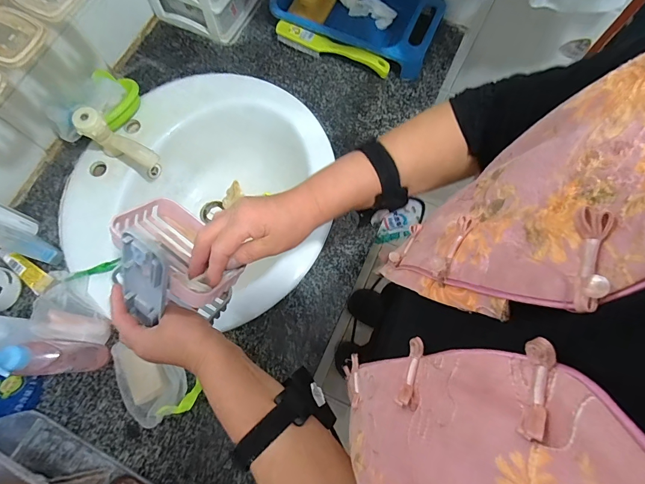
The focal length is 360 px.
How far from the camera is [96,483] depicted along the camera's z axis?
19.27 inches

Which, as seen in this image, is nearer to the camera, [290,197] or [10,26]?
[290,197]

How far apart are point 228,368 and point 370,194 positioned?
0.224m

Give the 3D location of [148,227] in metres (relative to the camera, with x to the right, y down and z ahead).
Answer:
(-0.198, -0.017, 0.413)

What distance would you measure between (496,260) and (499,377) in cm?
6.3

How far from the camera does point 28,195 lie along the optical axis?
2.075 feet

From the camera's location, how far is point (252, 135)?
2.351 feet

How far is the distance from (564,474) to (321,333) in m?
0.447

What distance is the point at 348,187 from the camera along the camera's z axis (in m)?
0.364

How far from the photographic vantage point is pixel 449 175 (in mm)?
383

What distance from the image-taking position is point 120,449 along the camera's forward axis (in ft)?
1.681

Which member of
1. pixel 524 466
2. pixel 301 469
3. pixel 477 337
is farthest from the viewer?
pixel 301 469

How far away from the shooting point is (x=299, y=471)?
0.300 m

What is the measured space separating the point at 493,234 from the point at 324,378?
1164 mm

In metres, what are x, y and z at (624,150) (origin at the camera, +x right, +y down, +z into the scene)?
(0.143, -0.043, 0.171)

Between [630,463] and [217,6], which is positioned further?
[217,6]

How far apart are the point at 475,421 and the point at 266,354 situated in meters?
0.422

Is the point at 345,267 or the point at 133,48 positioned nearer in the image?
the point at 345,267

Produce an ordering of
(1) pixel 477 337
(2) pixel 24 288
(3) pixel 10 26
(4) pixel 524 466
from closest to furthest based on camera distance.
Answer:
(4) pixel 524 466
(1) pixel 477 337
(3) pixel 10 26
(2) pixel 24 288

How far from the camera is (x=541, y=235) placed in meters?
0.186

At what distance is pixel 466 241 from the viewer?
0.769 ft

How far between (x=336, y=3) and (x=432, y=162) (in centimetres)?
57.9

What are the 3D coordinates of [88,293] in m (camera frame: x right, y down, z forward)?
(-0.368, 0.081, 0.566)
